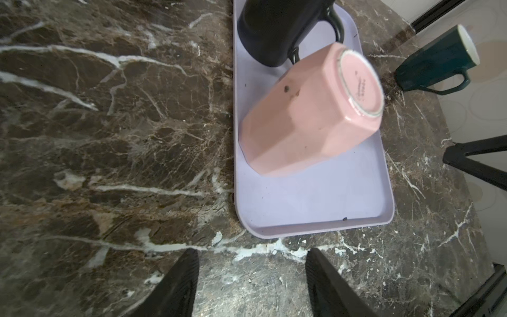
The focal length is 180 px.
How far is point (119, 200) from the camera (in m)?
0.138
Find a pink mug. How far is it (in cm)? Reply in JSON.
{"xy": [317, 113], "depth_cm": 11.4}
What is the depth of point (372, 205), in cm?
27.4
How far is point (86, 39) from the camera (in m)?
0.152
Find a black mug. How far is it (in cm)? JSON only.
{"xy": [275, 23], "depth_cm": 18.6}
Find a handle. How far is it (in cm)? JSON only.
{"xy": [330, 17], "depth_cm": 18.2}
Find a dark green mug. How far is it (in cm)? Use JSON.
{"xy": [447, 55], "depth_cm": 34.1}
